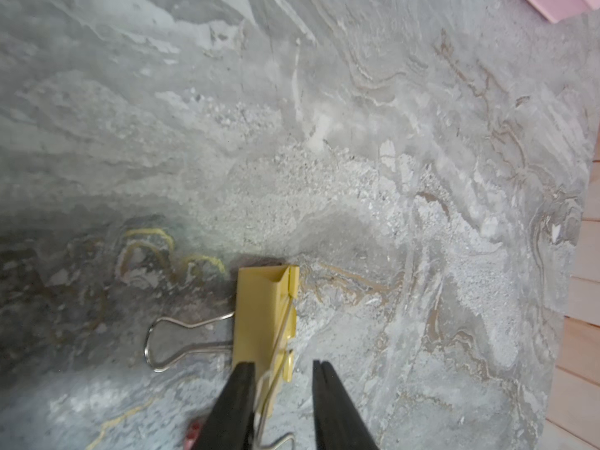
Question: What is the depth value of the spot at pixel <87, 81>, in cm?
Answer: 8.1

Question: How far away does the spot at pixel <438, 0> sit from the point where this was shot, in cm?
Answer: 15.6

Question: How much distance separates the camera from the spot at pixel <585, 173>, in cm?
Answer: 31.7

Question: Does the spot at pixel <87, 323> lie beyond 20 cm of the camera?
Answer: Nope.

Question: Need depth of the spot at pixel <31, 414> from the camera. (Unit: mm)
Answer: 87

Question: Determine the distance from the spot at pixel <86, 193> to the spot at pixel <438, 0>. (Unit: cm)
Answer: 19.4

